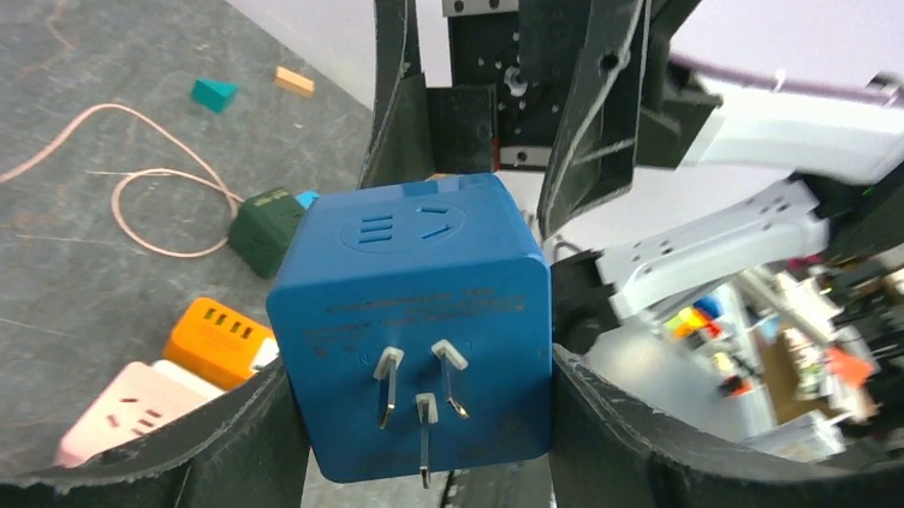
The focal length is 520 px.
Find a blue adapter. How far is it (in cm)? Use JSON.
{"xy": [410, 293], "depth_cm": 10.7}
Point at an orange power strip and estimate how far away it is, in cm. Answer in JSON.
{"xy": [222, 346], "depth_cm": 39.0}
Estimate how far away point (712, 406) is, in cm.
82.6
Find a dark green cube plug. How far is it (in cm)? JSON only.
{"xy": [262, 229], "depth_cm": 45.4}
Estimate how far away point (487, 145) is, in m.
0.29
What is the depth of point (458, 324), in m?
0.11
